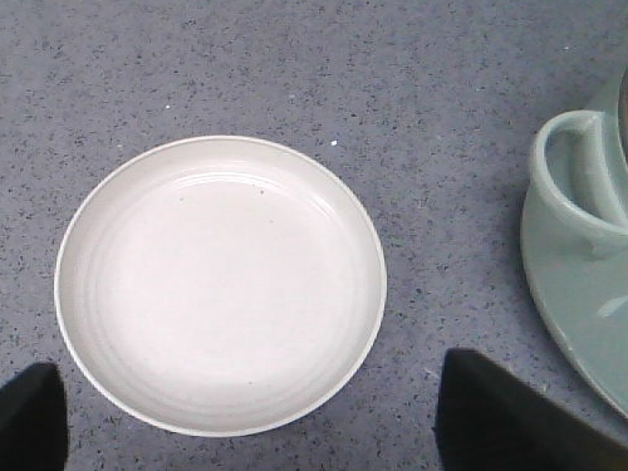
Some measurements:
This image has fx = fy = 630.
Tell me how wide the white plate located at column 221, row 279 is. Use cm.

About 19.1 cm.

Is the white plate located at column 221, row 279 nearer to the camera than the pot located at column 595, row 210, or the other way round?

The pot.

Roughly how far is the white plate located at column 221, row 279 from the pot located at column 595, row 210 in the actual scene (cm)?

About 20.5 cm.

